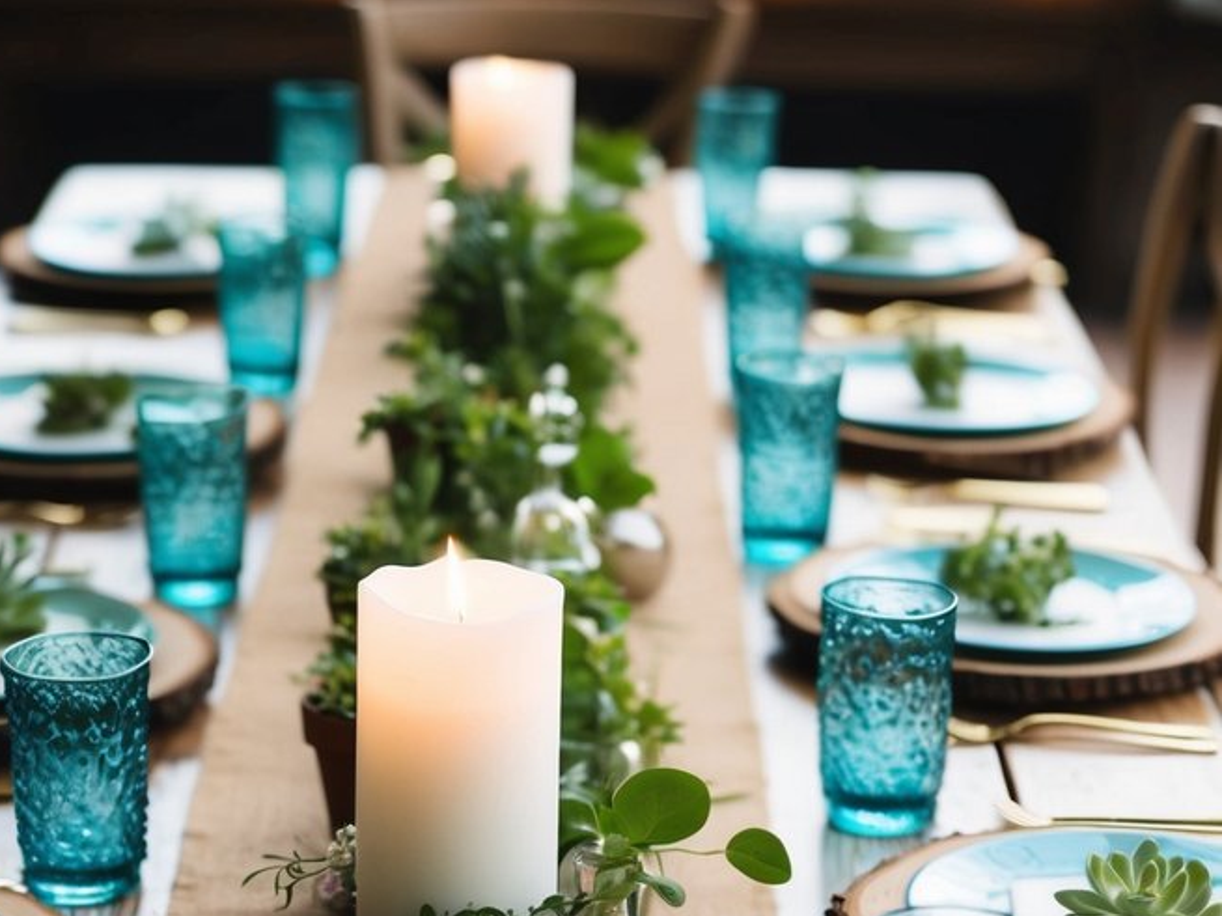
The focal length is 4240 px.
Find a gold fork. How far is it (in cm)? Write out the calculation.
Pixel: (1084, 724)
Endpoints: (948, 724), (1215, 735)
Size in the image = √((1215 − 948)² + (735 − 724)²) = 267 px
Real size ≈ 14.4 cm
Distance from the camera = focal length × real size ÷ size in the image = 4240 × 14.4 ÷ 267 = 228.7 cm
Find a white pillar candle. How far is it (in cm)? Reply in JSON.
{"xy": [454, 739], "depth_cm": 181.5}
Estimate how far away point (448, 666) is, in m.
1.807
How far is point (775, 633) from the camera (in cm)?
245.8
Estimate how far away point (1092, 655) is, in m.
2.350
